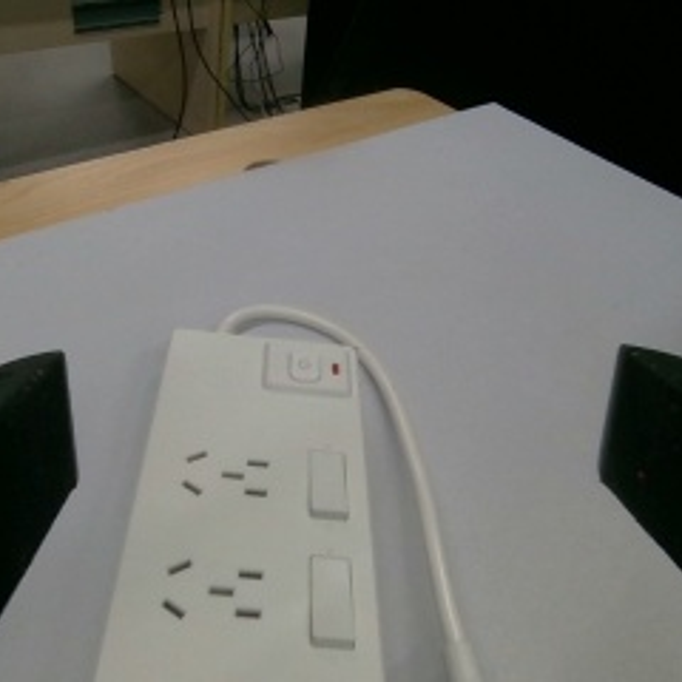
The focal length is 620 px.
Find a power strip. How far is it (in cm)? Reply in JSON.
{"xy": [245, 589], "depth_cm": 19.7}
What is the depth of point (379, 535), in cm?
24.5
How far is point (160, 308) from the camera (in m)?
0.33
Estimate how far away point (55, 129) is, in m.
1.71
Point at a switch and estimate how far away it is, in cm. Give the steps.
Location: (333, 623)
Opposite edges: (332, 558), (332, 646)
Apparent size = 646 - 558 = 88 px
True size: about 2.8 cm
Distance = focal length * true size / apparent size = 620 * 2.8 / 88 = 19.7 cm
